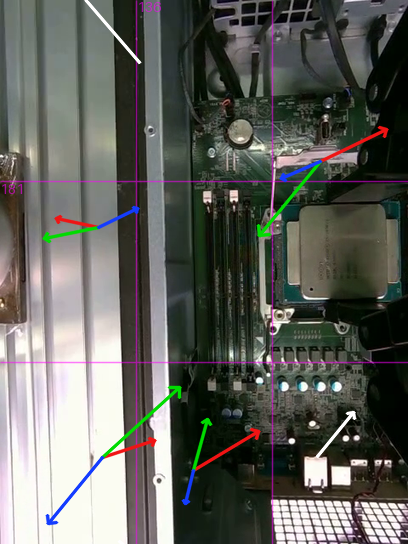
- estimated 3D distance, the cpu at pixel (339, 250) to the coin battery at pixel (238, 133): 6.3 inches
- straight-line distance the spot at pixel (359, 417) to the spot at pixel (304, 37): 12.5 inches
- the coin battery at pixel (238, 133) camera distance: 10.6 inches
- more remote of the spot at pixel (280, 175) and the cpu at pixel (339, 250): the spot at pixel (280, 175)
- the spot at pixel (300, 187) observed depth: 10.7 inches
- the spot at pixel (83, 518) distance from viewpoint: 12.3 inches
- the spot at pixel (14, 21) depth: 12.2 inches
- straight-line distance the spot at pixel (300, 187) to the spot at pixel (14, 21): 12.1 inches
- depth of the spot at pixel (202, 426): 11.1 inches
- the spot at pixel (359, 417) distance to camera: 10.6 inches
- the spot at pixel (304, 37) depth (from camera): 11.0 inches
